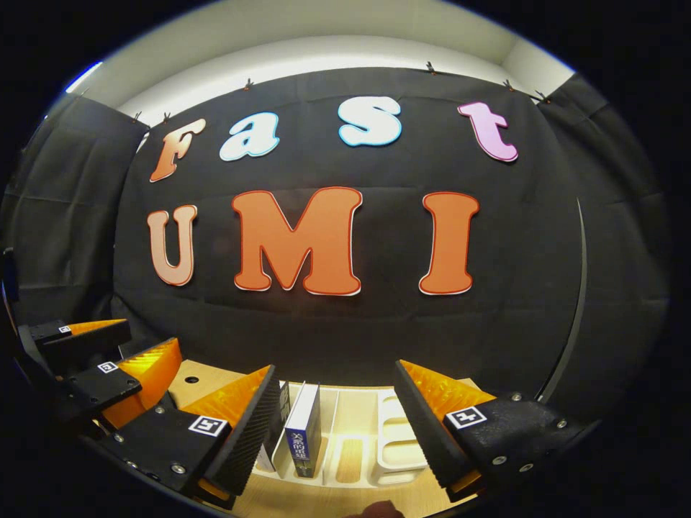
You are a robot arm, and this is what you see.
[INFO] the table near x=204, y=378 depth from viewpoint: 62.1 cm.
[INFO] d(the table near x=204, y=378, the dark blue book near x=303, y=432): 62.6 cm.
[INFO] the spot at pixel x=506, y=279 → the spot at pixel x=340, y=357 length: 57.9 cm.
[INFO] the dark blue book near x=303, y=432 distance from lens: 23.8 cm.
[INFO] the spot at pixel x=191, y=383 distance from lens: 56.5 cm.
[INFO] viewer distance to the spot at pixel x=175, y=120: 62.9 cm.
